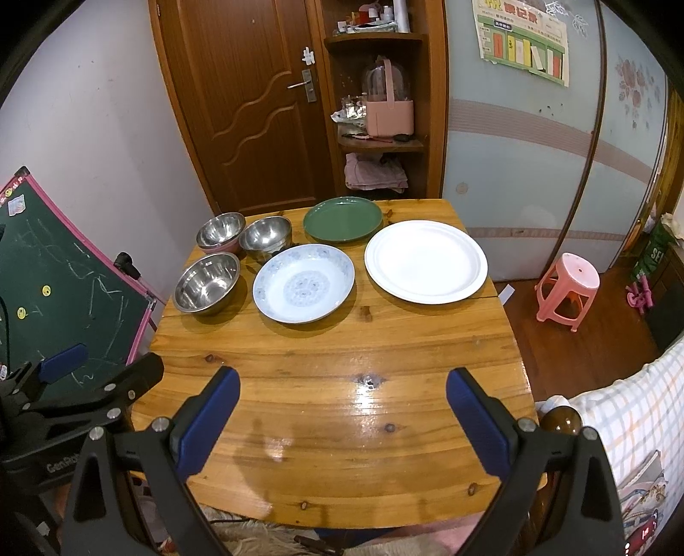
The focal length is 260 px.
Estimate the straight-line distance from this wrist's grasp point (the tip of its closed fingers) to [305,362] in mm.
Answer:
256

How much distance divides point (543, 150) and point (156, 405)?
1363 millimetres

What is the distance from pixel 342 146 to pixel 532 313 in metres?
1.198

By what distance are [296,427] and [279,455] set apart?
47mm

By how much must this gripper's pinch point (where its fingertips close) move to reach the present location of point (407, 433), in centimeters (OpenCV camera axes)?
(8.0, 13.7, 16.0)

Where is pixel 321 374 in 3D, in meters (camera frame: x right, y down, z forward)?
(-0.031, 0.112, 0.356)

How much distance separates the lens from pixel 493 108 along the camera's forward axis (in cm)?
58.8

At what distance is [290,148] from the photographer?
1.306m

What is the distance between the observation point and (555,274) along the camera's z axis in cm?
108.7

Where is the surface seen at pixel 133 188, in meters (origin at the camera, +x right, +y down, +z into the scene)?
(-0.955, -0.482, 0.834)

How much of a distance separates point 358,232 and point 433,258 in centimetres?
16.7

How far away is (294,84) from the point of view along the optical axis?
39.84 inches

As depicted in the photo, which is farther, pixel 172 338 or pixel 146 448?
pixel 172 338

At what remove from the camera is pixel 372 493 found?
0.244 meters

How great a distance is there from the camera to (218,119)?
111.3cm

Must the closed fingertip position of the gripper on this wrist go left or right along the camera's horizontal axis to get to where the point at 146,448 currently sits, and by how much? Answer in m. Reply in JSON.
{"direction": "left", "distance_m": 0.062}

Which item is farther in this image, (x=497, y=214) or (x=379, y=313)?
(x=497, y=214)

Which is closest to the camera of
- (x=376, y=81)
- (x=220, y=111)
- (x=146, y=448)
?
(x=146, y=448)

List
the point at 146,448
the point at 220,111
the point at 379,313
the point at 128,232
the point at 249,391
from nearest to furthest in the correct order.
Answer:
the point at 146,448 → the point at 249,391 → the point at 379,313 → the point at 128,232 → the point at 220,111

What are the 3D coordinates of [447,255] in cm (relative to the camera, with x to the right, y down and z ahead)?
(20.3, -7.7, 47.5)

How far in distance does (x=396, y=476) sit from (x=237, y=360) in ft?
0.947

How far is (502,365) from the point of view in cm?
32.2

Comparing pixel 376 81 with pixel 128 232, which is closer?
pixel 376 81

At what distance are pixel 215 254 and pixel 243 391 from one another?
285mm

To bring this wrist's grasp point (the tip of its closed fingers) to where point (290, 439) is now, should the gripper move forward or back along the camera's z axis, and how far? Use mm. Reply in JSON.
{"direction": "forward", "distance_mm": 169}

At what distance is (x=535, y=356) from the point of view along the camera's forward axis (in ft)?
3.120

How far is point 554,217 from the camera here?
0.894 meters
